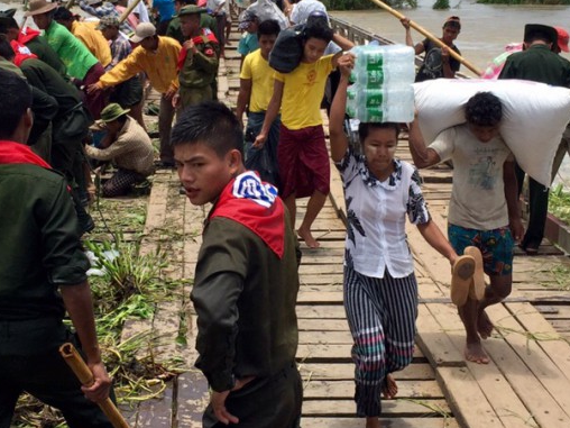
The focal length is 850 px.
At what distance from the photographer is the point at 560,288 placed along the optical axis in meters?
5.59

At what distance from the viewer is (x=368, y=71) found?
400 cm

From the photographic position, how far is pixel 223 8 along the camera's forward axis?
57.0 ft

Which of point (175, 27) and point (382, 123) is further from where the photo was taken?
point (175, 27)

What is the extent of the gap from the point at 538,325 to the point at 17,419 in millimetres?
2819

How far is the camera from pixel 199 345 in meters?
2.36

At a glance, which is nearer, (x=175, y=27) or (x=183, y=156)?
(x=183, y=156)

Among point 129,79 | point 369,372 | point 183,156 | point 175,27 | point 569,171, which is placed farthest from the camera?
point 569,171

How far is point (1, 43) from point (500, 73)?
342cm

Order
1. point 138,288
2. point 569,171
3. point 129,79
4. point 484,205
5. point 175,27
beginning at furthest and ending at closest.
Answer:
point 569,171 > point 175,27 > point 129,79 > point 138,288 > point 484,205

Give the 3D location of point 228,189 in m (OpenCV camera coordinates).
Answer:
(-0.17, -0.07, 2.51)

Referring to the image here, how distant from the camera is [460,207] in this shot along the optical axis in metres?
4.46

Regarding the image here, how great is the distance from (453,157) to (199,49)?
442 centimetres

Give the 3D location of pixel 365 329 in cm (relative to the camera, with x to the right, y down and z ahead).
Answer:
(35, 50, 372)

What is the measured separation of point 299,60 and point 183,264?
1.57 metres

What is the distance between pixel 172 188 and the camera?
7681mm

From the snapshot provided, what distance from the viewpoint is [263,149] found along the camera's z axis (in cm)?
609

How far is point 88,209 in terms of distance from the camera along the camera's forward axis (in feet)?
23.4

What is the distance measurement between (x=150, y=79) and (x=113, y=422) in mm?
5686

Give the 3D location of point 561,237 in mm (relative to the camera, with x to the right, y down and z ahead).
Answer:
(2045, 171, 6356)

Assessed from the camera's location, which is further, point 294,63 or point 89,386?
point 294,63

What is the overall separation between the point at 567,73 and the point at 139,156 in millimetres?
3888

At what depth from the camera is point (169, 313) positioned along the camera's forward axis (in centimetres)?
485
